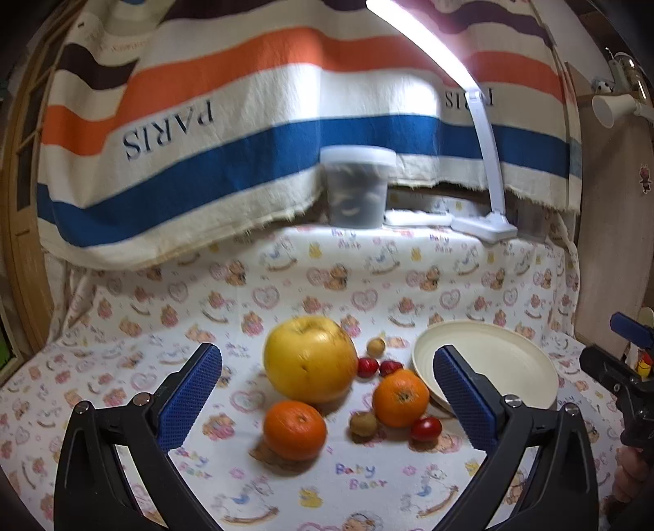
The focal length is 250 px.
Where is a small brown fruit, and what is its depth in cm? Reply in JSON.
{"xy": [362, 421], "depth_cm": 17.8}
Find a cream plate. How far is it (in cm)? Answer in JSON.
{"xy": [518, 369], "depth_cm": 23.5}
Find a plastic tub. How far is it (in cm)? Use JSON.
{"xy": [357, 172], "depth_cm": 29.3}
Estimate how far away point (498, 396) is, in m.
0.061
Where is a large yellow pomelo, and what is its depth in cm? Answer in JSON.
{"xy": [310, 356], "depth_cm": 19.8}
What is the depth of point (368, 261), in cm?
31.6
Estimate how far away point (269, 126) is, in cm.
24.3
